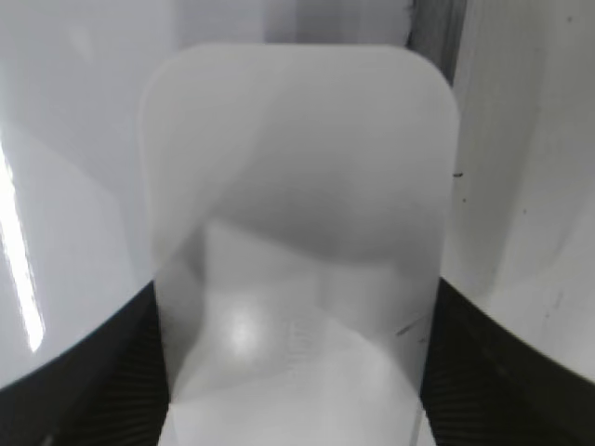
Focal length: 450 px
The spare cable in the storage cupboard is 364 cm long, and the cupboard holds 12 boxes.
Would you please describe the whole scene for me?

This is a blurry close-up dominated by a smooth, pale grey-white object with rounded upper corners. Dark shapes sit at the lower left and lower right, on either side of it. The background is made up of pale grey surfaces, with a bright streak at the left and small dark specks at the right.

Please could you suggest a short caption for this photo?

Blurry close-up of a smooth, pale rounded object

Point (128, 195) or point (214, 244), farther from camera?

point (128, 195)

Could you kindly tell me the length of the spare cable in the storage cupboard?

The spare cable is 364 cm long.

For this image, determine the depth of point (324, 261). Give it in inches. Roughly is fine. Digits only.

4

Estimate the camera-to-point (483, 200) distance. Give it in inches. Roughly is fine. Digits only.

6

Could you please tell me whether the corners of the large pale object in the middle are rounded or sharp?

Its visible upper corners are rounded.

